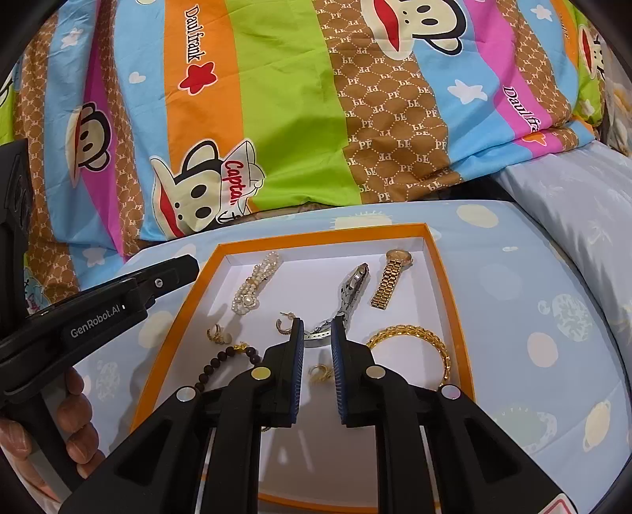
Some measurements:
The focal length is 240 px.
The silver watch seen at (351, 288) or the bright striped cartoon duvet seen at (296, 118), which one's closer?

The silver watch

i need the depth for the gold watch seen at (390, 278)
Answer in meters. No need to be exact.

Around 0.19 meters

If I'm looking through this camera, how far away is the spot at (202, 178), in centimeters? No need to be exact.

Around 34 centimeters

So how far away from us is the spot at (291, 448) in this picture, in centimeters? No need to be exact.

Around 12 centimeters

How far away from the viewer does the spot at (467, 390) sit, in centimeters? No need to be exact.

Around 10 centimeters

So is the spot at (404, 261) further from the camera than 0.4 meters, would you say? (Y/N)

N

